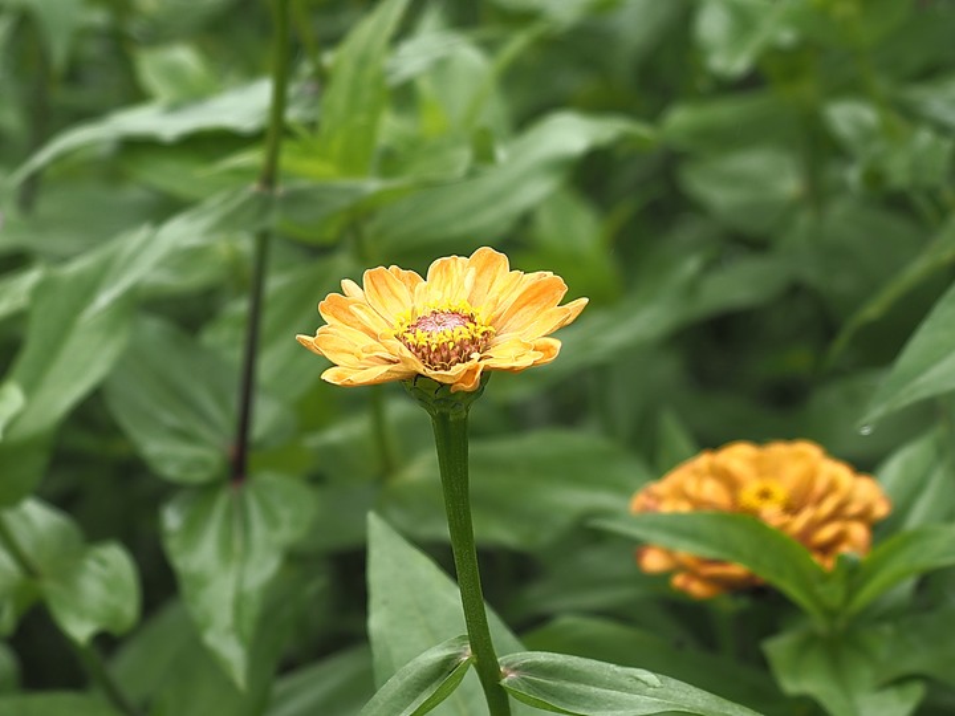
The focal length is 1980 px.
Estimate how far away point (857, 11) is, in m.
0.73
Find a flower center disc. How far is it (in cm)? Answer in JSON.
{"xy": [446, 336], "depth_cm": 39.9}
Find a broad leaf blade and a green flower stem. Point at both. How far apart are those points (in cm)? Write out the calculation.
Broad leaf blade: pixel (604, 688), depth ≈ 40.0 cm
Green flower stem: pixel (464, 544), depth ≈ 39.4 cm
Difference in the image plane ≈ 4.1 cm
Depth difference = 40.0 - 39.4 = 0.6 cm
Straight-line distance = √(difference in the image plane² + depth difference²) = √(4.1² + 0.6²) = 4.1 cm
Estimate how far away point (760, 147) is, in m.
0.83
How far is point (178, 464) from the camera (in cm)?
60.3
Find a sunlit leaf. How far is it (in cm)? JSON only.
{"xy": [234, 557], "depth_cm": 56.6}
